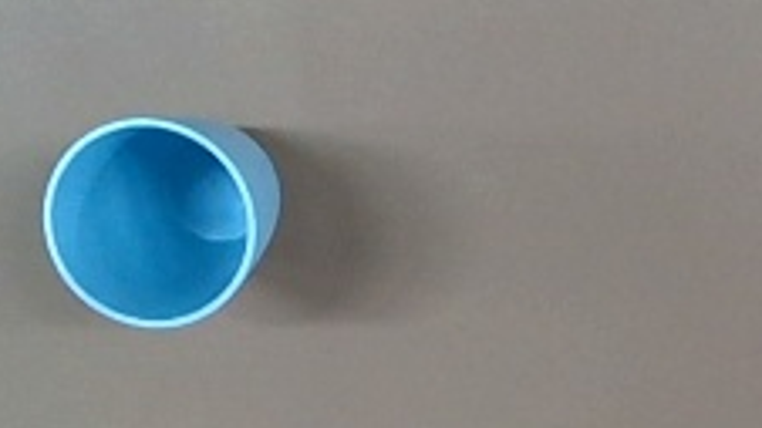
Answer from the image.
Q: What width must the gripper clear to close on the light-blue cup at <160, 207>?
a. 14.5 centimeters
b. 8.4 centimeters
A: b.
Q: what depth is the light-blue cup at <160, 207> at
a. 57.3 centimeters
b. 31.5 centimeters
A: a.
